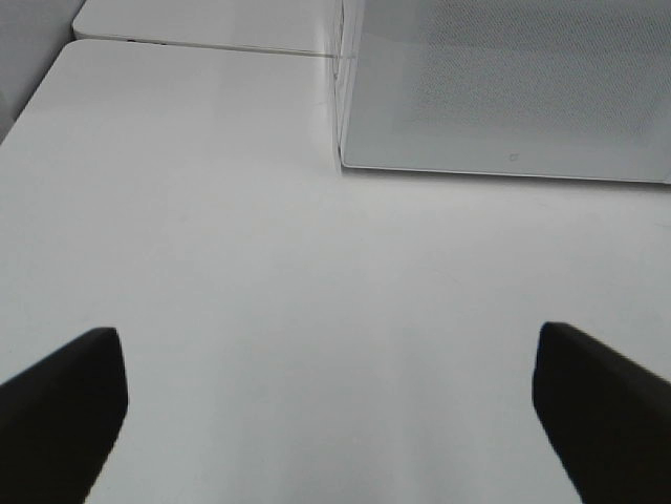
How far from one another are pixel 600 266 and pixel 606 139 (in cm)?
11.9

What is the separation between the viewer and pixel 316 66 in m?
0.664

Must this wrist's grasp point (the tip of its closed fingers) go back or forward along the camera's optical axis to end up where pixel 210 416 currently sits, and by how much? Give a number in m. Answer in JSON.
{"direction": "forward", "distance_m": 0.229}

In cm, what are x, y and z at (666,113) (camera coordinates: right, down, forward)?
(29.7, -10.3, 46.6)

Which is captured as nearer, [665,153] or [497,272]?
[497,272]

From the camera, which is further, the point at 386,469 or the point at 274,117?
the point at 274,117

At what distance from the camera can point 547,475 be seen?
0.342 m

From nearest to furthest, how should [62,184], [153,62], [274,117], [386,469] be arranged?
[386,469] → [62,184] → [274,117] → [153,62]

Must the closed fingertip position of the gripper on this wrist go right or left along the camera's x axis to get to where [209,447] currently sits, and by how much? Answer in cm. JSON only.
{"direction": "left", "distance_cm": 8.0}

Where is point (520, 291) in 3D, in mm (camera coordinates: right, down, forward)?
(159, 53, 441)

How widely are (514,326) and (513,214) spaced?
12.8 cm

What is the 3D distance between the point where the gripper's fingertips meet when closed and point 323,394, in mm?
260

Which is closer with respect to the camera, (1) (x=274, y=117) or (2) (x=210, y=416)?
(2) (x=210, y=416)

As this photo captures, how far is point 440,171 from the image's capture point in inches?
20.26

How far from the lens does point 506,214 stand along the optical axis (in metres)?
0.502

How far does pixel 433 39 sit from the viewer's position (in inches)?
16.22

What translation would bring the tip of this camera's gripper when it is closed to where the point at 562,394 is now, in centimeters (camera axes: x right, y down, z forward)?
(4.8, 0.3, -1.1)

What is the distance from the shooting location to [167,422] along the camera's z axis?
34.5cm

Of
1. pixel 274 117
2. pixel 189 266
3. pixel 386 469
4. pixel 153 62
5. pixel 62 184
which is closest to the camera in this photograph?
pixel 386 469

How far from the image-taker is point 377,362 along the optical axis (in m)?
0.388

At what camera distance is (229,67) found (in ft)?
2.118

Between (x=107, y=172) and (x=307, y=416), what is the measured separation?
0.307 meters

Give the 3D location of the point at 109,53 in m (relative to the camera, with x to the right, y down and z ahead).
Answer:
(-0.277, -0.217, 0.645)

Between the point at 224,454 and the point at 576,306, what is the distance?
30.0 cm

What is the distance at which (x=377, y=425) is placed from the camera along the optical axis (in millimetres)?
355

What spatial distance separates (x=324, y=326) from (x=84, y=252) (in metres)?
0.210

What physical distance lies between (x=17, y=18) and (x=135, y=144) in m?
0.188
